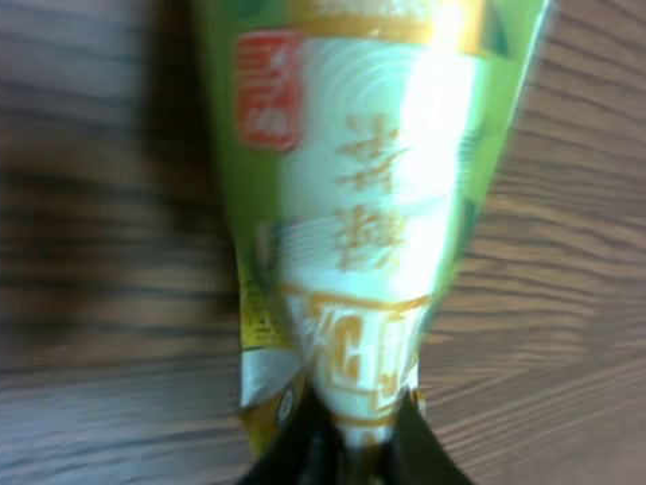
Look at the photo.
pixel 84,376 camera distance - 4.1 inches
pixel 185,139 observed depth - 4.1 inches
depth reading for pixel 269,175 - 2.8 inches
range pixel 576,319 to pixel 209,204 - 7.0 inches
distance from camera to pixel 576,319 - 7.8 inches
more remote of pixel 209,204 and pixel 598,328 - pixel 598,328
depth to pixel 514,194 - 6.4 inches
